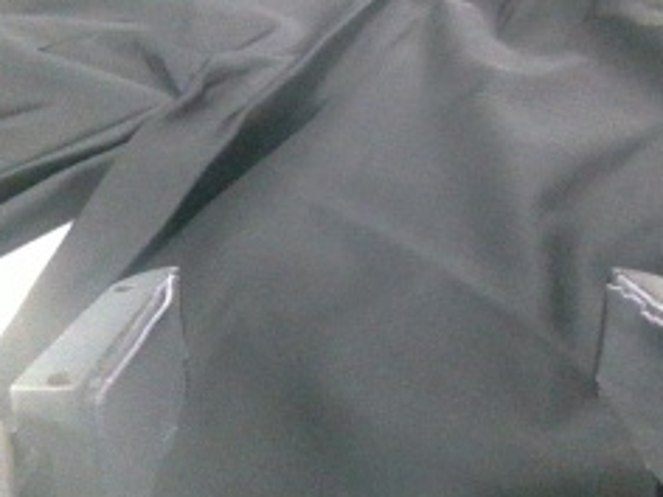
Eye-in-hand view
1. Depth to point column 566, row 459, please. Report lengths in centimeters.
I'd estimate 13.1 centimeters.
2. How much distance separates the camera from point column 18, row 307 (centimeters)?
About 16.3 centimeters.
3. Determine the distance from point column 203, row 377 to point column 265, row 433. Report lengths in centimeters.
Roughly 2.2 centimeters.
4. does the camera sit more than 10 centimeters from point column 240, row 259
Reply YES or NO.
YES.
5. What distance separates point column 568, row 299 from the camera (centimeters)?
Looks like 15.6 centimeters.
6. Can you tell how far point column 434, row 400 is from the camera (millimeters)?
141 millimeters or so.
